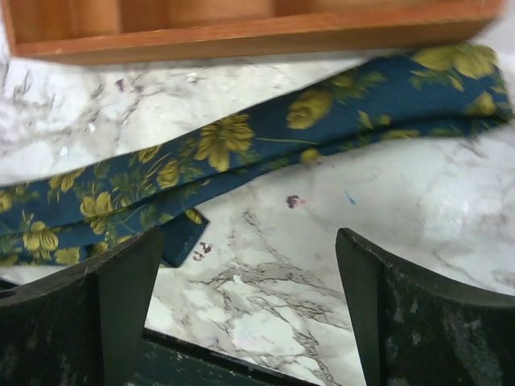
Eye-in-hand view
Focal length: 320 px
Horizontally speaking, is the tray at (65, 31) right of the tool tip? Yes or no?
No
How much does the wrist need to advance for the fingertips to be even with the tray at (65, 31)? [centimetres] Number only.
14.9
